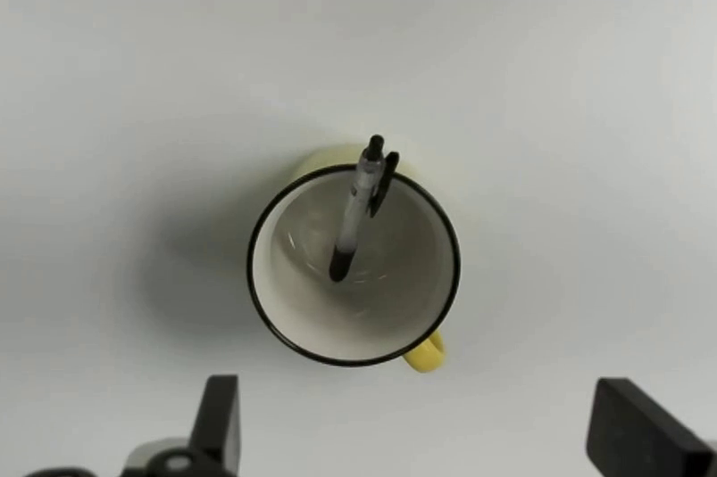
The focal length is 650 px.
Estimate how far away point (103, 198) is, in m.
0.38
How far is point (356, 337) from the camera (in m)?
0.33
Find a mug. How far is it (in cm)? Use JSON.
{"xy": [362, 321], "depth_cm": 34.3}
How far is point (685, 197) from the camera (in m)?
0.35
